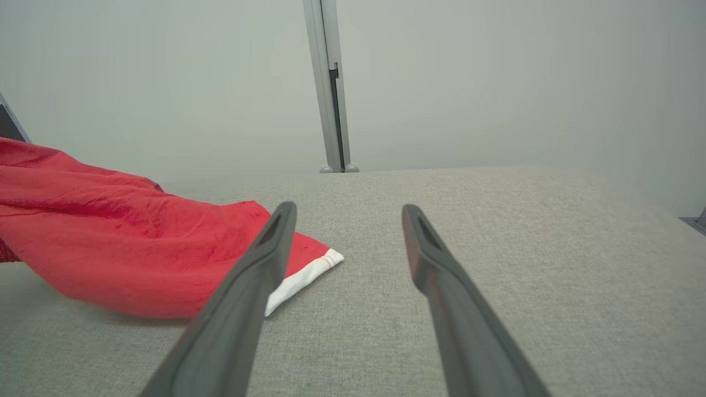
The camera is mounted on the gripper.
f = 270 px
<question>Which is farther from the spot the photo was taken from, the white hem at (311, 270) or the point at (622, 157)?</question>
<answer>point at (622, 157)</answer>
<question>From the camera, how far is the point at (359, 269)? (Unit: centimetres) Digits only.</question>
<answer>23.8</answer>
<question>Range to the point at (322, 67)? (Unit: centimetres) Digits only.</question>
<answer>61.3</answer>
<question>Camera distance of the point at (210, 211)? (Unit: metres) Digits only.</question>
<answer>0.270</answer>
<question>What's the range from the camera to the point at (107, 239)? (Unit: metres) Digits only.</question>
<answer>0.207</answer>
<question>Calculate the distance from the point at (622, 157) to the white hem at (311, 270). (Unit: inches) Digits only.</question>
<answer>32.5</answer>
